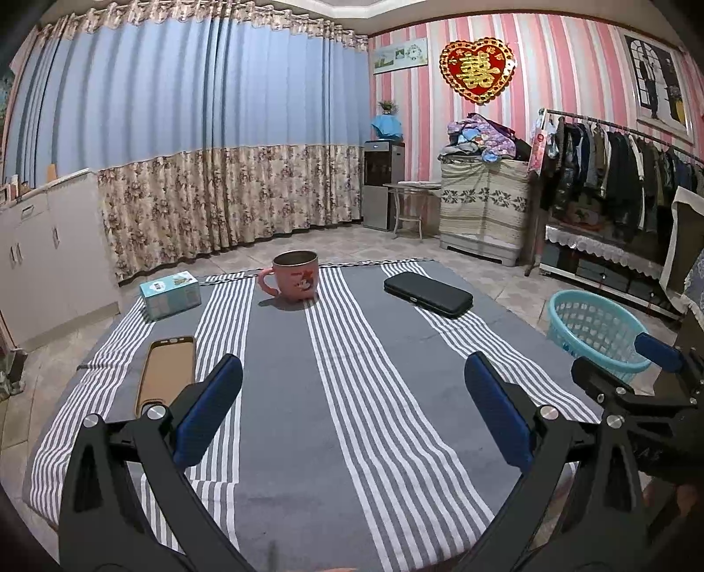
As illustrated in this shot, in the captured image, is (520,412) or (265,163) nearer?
(520,412)

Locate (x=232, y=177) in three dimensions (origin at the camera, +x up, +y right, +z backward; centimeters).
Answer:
(91.6, -107.1, -215.8)

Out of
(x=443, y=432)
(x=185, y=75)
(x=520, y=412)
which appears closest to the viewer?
(x=520, y=412)

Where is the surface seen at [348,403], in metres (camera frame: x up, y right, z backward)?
(-0.123, -0.004, -0.252)

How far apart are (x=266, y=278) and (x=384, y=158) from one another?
265.4cm

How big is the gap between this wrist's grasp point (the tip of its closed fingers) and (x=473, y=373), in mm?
59

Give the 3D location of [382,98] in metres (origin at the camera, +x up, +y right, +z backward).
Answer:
(2.217, 0.376, -2.785)

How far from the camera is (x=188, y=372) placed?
0.27m

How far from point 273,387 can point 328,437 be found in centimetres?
8.9

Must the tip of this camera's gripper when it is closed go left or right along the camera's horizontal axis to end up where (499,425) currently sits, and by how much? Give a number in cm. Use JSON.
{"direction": "right", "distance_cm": 4.9}

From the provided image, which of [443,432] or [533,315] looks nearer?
[443,432]

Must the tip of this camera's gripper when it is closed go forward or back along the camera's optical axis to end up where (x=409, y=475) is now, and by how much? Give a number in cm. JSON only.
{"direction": "forward", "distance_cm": 3.8}

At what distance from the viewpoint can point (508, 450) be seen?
6.1cm

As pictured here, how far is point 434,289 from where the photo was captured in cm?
46.2

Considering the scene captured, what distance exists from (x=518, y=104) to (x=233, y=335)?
2808mm

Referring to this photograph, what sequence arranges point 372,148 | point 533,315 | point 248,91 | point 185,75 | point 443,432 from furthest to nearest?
point 372,148, point 248,91, point 185,75, point 533,315, point 443,432

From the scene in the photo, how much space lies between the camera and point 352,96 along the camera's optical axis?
269.4 centimetres

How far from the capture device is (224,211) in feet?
7.24

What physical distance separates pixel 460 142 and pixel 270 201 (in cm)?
184.5

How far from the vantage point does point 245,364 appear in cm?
30.3

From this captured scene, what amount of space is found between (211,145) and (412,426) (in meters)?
2.45

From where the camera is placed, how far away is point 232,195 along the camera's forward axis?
2.21 metres

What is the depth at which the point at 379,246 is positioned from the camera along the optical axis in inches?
96.62

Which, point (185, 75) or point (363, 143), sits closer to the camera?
point (185, 75)

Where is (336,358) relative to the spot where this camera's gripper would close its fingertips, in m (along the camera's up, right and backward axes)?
(-0.061, -0.018, -0.191)

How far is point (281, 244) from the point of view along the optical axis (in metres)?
2.52

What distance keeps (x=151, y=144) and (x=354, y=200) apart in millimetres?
2324
